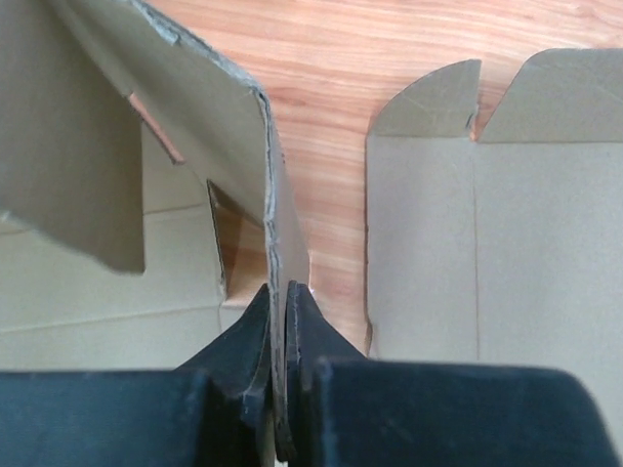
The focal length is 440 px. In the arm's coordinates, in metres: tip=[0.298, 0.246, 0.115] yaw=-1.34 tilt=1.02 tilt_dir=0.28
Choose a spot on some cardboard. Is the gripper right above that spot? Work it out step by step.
Cardboard: pixel (543, 225)
Spot straight below the gripper: (289, 299)
Error right in the image ≈ 0.140 m
Error up in the image ≈ 0.038 m
Image right, in the arm's axes = (cos(yaw), sin(yaw)) = (cos(-1.34), sin(-1.34)) = (0.229, -0.973)
Image up, in the arm's axes = (-sin(yaw), cos(yaw)) = (0.973, 0.229)
Move = error right × image right + error up × image up = 0.140 × (0.229, -0.973) + 0.038 × (0.973, 0.229) = (0.069, -0.128) m
Goal = tip + move = (0.298, 0.246) + (0.069, -0.128) = (0.367, 0.118) m
Distance to move = √(0.069² + (-0.128)²) = 0.145 m
Lined up (within 0.02 m)? 0.145 ≥ 0.02, so no
